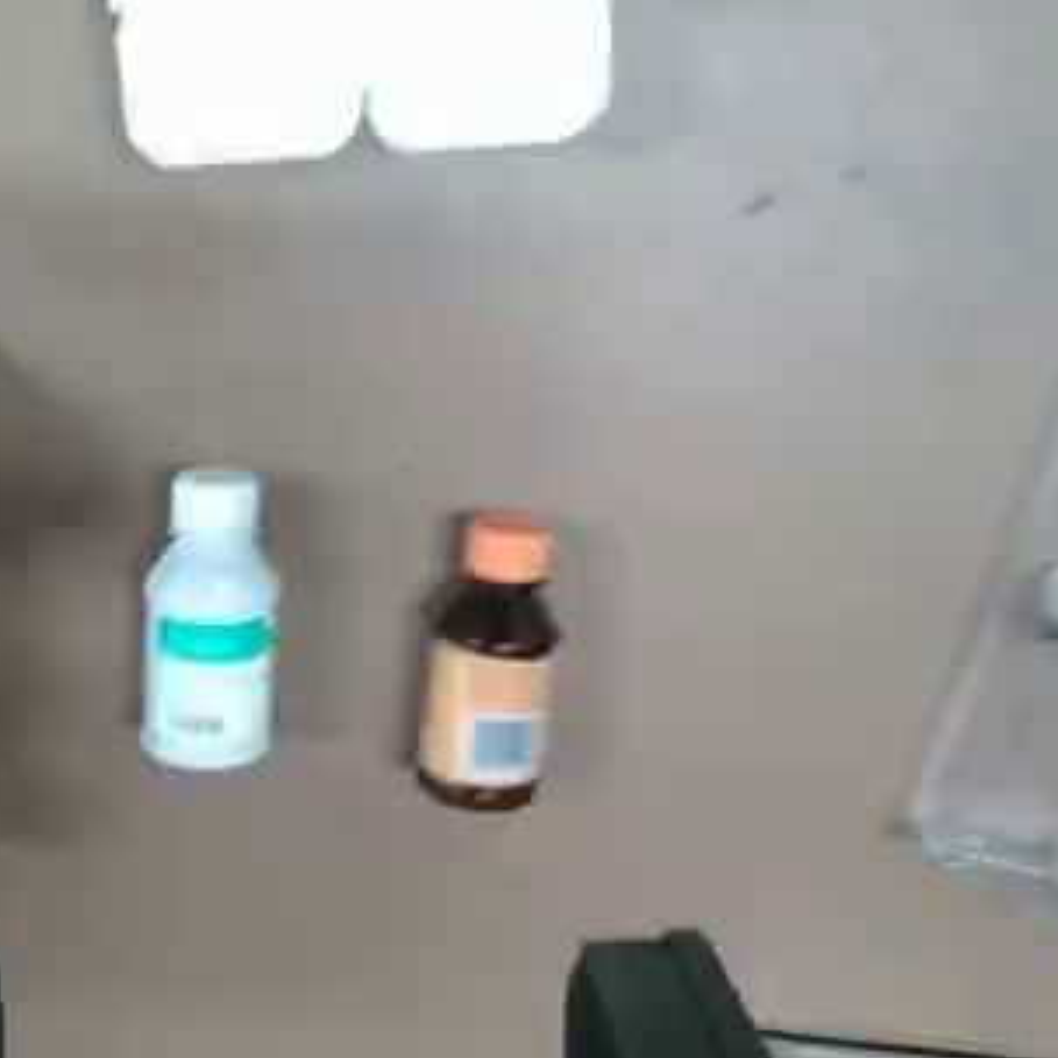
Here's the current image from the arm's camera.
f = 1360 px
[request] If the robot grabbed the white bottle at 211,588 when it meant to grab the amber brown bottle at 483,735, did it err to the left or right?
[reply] Left.
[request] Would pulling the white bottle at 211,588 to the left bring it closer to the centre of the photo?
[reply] No.
